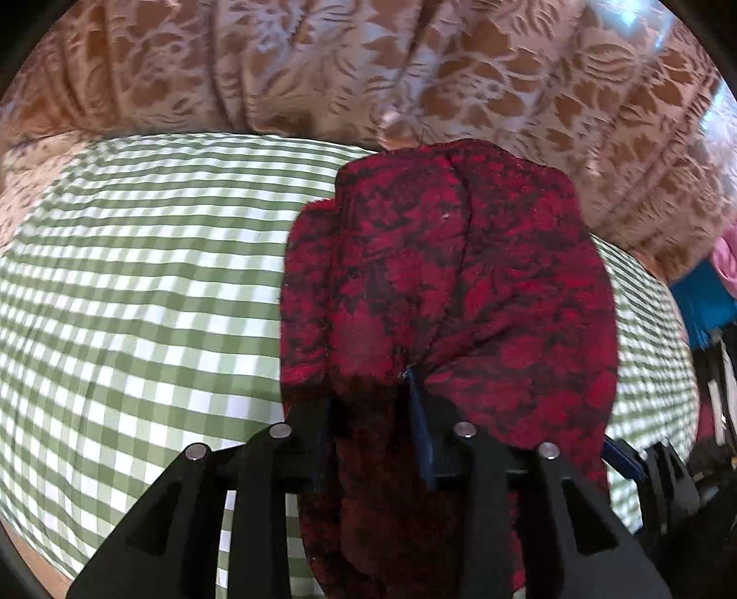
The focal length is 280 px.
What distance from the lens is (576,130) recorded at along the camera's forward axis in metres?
0.29

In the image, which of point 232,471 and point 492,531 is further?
point 232,471

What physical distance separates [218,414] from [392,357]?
12.6 cm

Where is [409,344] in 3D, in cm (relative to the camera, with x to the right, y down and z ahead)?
(1.7, 1.5, 11.4)

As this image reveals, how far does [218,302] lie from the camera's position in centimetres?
19.5

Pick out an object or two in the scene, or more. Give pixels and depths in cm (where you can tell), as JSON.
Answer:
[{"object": "red cloth", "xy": [451, 285]}, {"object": "brown flowered curtain", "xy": [369, 69], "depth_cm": 25.9}, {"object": "green checked tabletop", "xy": [139, 277], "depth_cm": 18.9}]

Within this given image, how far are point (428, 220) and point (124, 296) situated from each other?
9.73 inches

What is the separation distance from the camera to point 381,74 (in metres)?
0.27

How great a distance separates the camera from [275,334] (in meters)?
0.19

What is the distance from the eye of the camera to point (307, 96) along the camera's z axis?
12.00 inches

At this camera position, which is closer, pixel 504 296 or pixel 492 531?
pixel 492 531

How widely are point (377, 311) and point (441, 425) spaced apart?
1.98 inches

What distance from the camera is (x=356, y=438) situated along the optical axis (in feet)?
0.33

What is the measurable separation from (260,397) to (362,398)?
9.7 cm

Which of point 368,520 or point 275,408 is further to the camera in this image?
point 275,408

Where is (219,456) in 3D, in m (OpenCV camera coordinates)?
(-0.045, 0.045, 0.069)

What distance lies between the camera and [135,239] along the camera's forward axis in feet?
0.67

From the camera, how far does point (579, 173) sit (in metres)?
0.36
